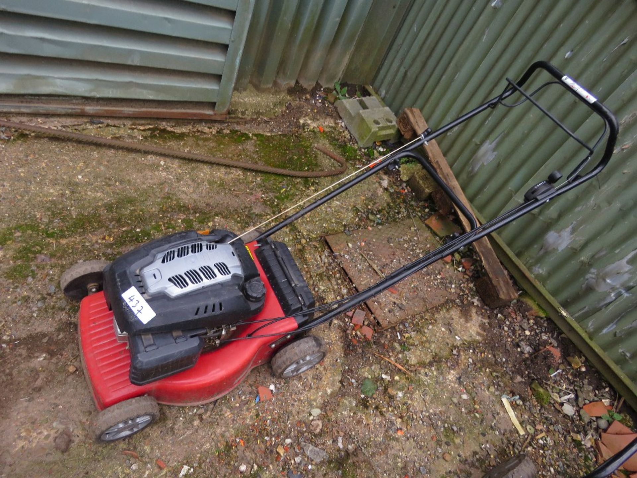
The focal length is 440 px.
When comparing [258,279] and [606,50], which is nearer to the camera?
[258,279]

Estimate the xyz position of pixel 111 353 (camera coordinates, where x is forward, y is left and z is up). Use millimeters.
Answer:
(1928, 912, -503)

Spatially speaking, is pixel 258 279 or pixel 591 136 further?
pixel 591 136

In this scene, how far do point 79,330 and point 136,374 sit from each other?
49cm

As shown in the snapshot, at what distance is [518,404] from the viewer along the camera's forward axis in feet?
9.15

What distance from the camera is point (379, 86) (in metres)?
4.31

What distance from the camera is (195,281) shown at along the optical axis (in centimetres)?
183

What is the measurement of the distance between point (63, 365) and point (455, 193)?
2790 mm

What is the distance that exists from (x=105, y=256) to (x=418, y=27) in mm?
3099

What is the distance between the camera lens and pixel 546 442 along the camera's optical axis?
105 inches

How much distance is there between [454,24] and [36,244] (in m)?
3.33

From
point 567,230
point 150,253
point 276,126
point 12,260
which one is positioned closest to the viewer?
point 150,253

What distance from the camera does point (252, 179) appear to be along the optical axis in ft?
10.9

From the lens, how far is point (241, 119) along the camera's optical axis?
145 inches

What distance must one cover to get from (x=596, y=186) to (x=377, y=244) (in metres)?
1.47

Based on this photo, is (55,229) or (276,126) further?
(276,126)

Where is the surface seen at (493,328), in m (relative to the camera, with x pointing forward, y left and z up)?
(3.12, -1.25, -0.64)

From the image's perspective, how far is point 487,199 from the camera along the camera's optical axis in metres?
3.41

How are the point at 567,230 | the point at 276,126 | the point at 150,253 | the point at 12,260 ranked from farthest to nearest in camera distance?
the point at 276,126 > the point at 567,230 > the point at 12,260 > the point at 150,253

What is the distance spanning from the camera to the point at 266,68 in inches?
146

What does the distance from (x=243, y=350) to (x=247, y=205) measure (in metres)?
1.33

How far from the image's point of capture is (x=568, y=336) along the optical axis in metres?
3.10

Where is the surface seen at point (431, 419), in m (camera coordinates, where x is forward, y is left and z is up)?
(2.58, -0.67, -1.06)
